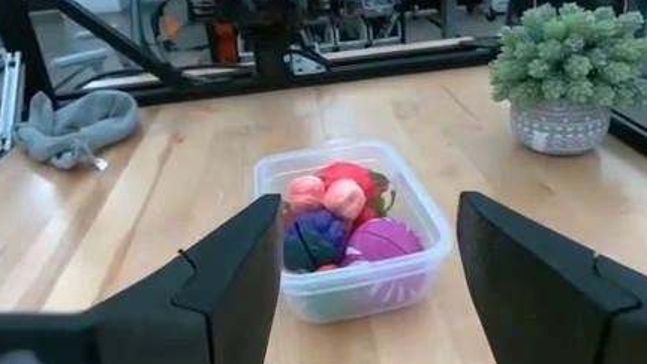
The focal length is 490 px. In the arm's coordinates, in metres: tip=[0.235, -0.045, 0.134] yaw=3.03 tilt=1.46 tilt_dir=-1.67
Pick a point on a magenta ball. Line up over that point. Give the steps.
Magenta ball: pixel (385, 240)
Where the gripper would land: below the picture
Error right in the picture ≈ 0.013 m
Error up in the picture ≈ 0.169 m
Picture right, in the arm's axes = (cos(yaw), sin(yaw)) = (cos(3.03), sin(3.03)) = (-0.994, 0.111)
Picture up, in the arm's axes = (-sin(yaw), cos(yaw)) = (-0.111, -0.994)
Move = error right * picture right + error up * picture up = 0.013 * (-0.994, 0.111) + 0.169 * (-0.111, -0.994) = (-0.032, -0.167) m
Target = tip + move = (0.235, -0.045) + (-0.032, -0.167) = (0.203, -0.212) m
Distance to move = sqrt((-0.032)^2 + (-0.167)^2) = 0.170 m
Lined up before moving (within 0.02 m)? 0.170 >= 0.02, so no
